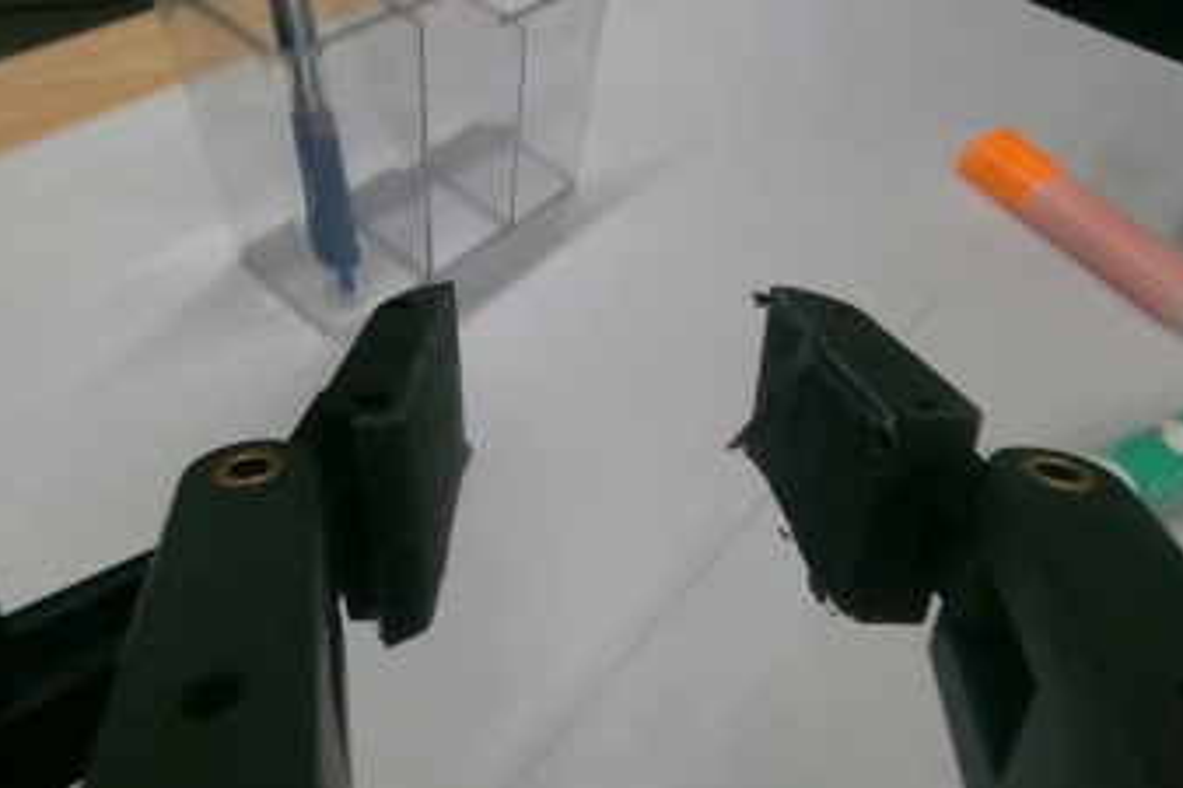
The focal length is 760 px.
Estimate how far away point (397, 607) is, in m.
0.088
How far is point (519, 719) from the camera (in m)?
0.191
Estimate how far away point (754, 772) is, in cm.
18.8
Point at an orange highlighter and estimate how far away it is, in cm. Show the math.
Location: (1160, 278)
Edge pixels: (1071, 254), (1108, 203)
Size in pixels = √((1108 - 1071)² + (254 - 203)²) = 63 px
Real size ≈ 2.5 cm
Distance = focal length × real size / size in pixels = 760 × 2.5 / 63 = 30.2 cm
